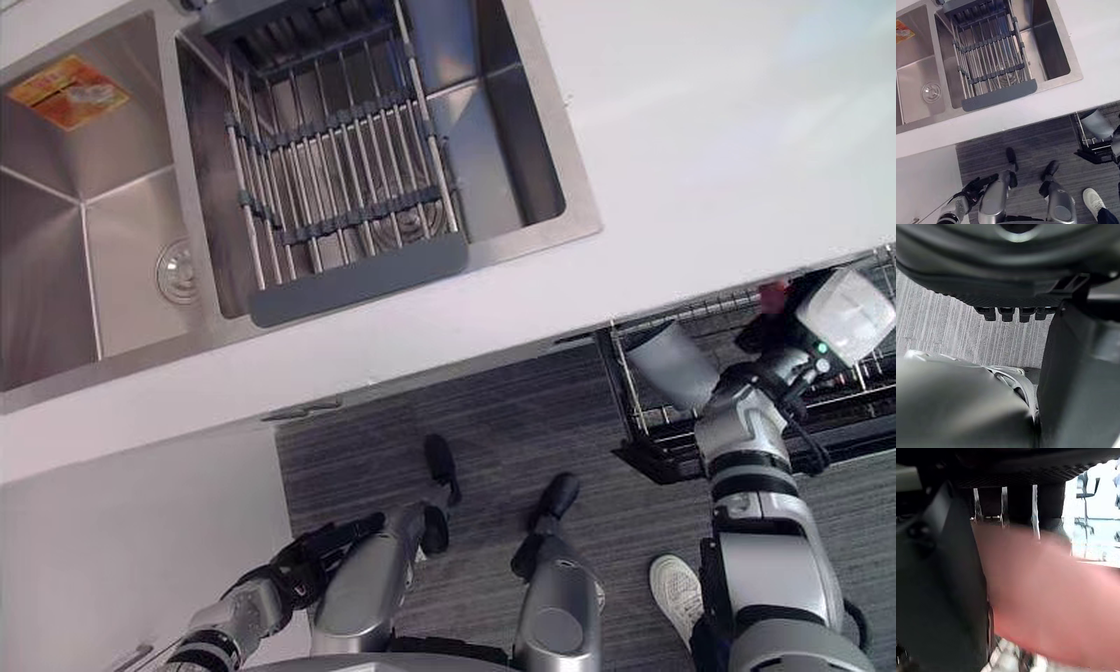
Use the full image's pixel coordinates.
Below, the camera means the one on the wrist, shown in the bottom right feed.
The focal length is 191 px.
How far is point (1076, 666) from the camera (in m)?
0.09
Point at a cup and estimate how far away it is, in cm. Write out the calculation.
Pixel: (1063, 599)
Edges: (1033, 652), (1081, 562)
Size in the image = √((1081 - 1033)² + (652 - 562)²) = 102 px
True size ≈ 5.1 cm
Depth = focal length × true size / size in the image = 191 × 5.1 / 102 = 9.5 cm
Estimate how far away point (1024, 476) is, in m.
0.08
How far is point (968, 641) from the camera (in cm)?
7.1
